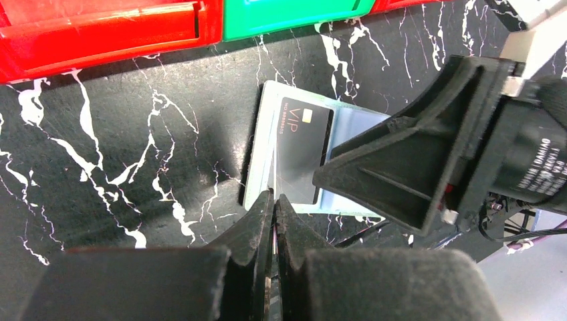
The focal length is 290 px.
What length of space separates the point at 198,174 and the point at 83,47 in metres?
0.107

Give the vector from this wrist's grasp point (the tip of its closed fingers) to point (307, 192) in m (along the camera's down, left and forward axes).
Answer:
(0.008, -0.028, 0.103)

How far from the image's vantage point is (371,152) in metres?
0.186

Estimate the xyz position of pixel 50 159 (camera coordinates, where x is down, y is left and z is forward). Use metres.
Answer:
(-0.002, 0.142, 0.178)

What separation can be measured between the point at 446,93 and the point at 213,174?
16.3 centimetres

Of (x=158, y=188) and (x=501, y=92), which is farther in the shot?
(x=158, y=188)

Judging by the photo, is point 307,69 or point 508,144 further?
point 307,69

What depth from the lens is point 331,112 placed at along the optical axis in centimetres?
25.3

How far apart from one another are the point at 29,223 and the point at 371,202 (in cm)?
21.9

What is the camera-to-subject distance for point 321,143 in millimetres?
252

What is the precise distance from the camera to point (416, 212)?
0.181 m

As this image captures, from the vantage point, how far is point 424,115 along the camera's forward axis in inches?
6.28

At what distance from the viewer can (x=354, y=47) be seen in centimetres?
26.0

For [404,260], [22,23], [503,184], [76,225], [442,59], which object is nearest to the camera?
[404,260]

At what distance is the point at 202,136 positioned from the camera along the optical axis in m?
0.216

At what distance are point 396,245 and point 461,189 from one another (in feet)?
0.604

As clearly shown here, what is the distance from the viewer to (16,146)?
0.170 meters

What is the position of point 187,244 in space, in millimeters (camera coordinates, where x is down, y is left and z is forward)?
(63, 70, 224)

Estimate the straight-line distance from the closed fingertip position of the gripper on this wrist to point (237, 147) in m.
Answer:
0.090

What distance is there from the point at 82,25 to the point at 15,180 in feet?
0.348

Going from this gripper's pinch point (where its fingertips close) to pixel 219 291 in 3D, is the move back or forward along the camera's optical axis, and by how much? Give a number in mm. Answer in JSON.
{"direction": "back", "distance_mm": 114}

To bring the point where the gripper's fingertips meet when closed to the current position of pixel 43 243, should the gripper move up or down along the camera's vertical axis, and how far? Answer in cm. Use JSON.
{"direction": "down", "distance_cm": 3.4}

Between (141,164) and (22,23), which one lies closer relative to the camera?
(22,23)

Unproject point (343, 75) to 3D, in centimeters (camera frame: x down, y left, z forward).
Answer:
(-7.9, -5.9, 26.0)

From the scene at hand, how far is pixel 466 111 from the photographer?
0.474 ft

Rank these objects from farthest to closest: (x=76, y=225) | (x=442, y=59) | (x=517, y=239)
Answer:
(x=517, y=239), (x=442, y=59), (x=76, y=225)

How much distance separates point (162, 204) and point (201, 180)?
33 mm
